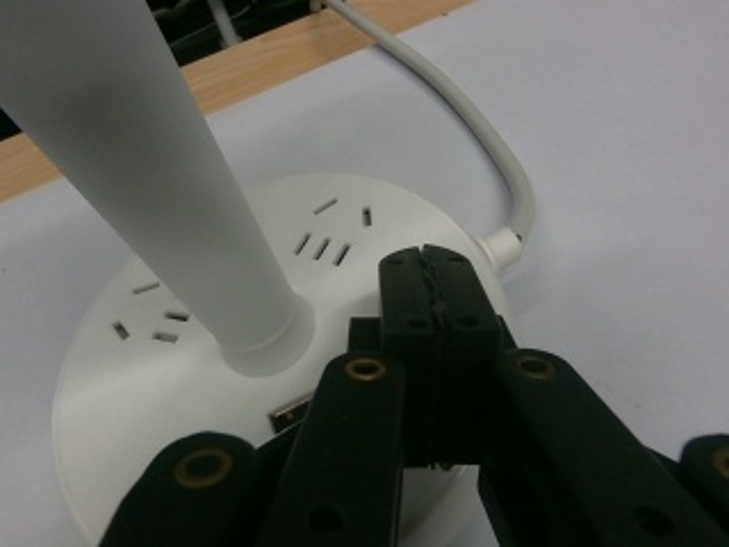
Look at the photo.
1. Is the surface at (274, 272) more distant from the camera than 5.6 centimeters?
Yes.
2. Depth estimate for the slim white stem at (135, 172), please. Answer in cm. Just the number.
7.1
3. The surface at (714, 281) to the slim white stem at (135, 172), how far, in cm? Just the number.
15.4
